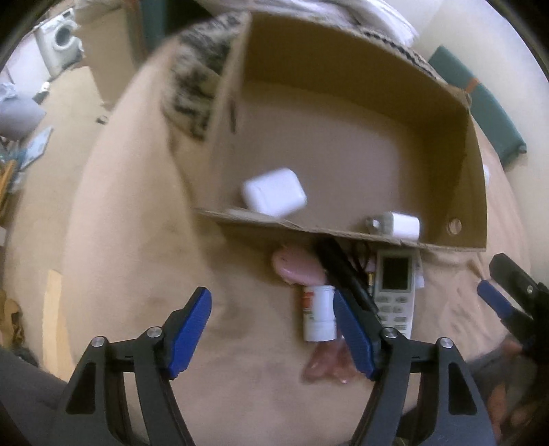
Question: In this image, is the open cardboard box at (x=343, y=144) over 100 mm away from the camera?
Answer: Yes.

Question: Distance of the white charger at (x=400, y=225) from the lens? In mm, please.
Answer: 185 mm.

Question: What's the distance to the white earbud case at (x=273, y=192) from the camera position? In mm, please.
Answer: 186 mm.

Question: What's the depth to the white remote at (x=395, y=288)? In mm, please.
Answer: 180 mm.

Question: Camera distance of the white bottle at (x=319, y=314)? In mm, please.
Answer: 162 mm.

